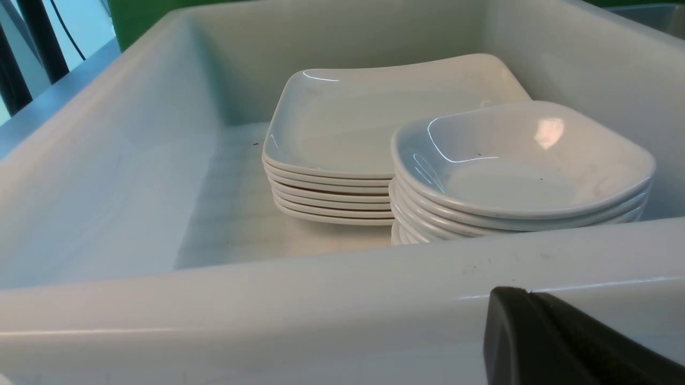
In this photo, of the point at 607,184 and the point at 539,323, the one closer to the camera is the point at 539,323.
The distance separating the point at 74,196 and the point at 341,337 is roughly 209 mm.
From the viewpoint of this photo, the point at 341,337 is 144 mm away.
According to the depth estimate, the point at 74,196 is 278 mm from the camera.
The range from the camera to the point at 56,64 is 862 mm.
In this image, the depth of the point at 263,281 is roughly 154 mm.
